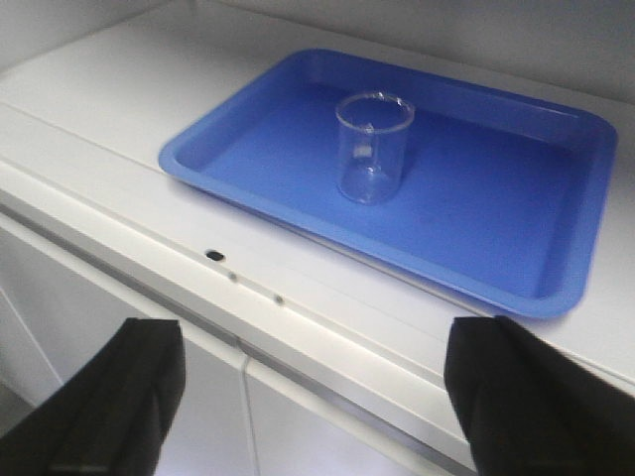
depth difference (the surface at [249, 49] farther than the surface at [568, 267]): 27.4 centimeters
Euclidean the surface at [249, 49]–the surface at [324, 276]: 36.6 centimeters
the surface at [163, 193] depth (from camera): 40.7 centimeters
the surface at [23, 379] depth (from camera): 82.2 centimeters
Distance (the surface at [23, 379], the surface at [163, 193]): 61.9 centimeters
nearest pick (the surface at [207, 137], the surface at [454, 314]): The surface at [454, 314]
the surface at [324, 276] distance to camera: 35.7 centimeters
